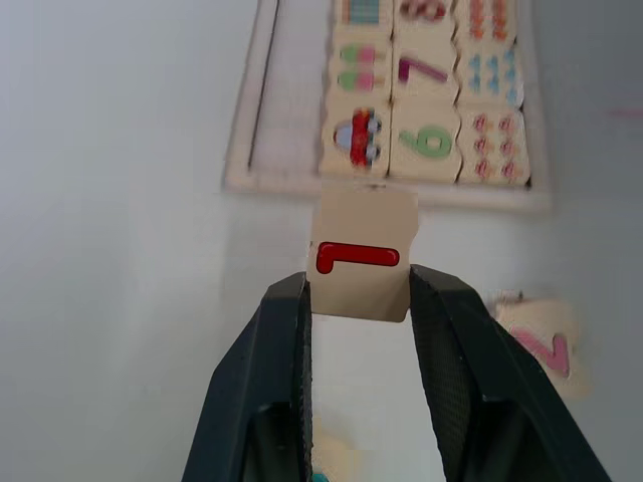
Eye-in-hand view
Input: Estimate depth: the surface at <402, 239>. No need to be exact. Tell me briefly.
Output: 97 millimeters from the camera.
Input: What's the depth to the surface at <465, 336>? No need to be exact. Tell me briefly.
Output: 68 millimeters, roughly.
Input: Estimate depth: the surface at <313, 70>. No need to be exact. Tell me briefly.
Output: Looks like 174 millimeters.
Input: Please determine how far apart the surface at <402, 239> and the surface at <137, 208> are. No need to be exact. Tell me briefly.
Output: approx 109 millimeters
